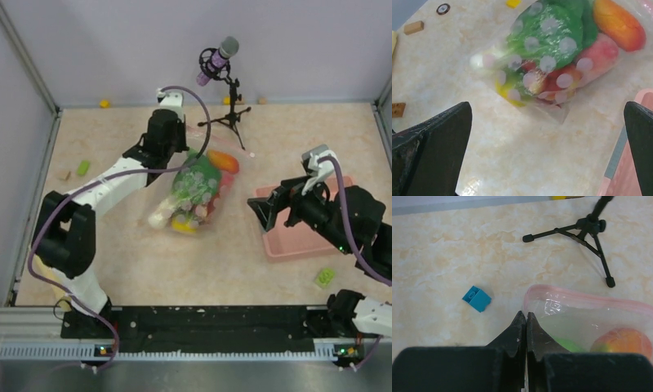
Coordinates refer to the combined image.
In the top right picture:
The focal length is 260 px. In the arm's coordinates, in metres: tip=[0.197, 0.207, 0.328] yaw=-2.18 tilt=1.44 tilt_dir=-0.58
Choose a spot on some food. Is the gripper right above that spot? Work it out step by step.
Food: pixel (558, 39)
Where the gripper would land: (590, 187)
Error right in the picture ≈ -0.021 m
Error up in the picture ≈ 0.183 m
Picture right, in the arm's axes = (cos(yaw), sin(yaw)) = (cos(-2.18), sin(-2.18)) = (-0.572, -0.820)
Picture up, in the arm's axes = (-sin(yaw), cos(yaw)) = (0.820, -0.572)
Move = error right × picture right + error up × picture up = -0.021 × (-0.572, -0.820) + 0.183 × (0.820, -0.572) = (0.162, -0.087) m
New position = tip + move = (0.197, 0.207) + (0.162, -0.087) = (0.359, 0.120) m
Distance to move = √(0.162² + (-0.087)²) = 0.184 m
Lined up (within 0.02 m)? 0.184 ≥ 0.02, so no
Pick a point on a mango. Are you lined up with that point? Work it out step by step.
Mango: pixel (620, 22)
Where the gripper would land: (590, 187)
Error right in the picture ≈ 0.075 m
Error up in the picture ≈ 0.218 m
Picture right, in the arm's axes = (cos(yaw), sin(yaw)) = (cos(-2.18), sin(-2.18)) = (-0.572, -0.820)
Picture up, in the arm's axes = (-sin(yaw), cos(yaw)) = (0.820, -0.572)
Move = error right × picture right + error up × picture up = 0.075 × (-0.572, -0.820) + 0.218 × (0.820, -0.572) = (0.136, -0.186) m
New position = tip + move = (0.197, 0.207) + (0.136, -0.186) = (0.333, 0.021) m
Distance to move = √(0.136² + (-0.186)²) = 0.230 m
Lined up (within 0.02 m)? 0.230 ≥ 0.02, so no
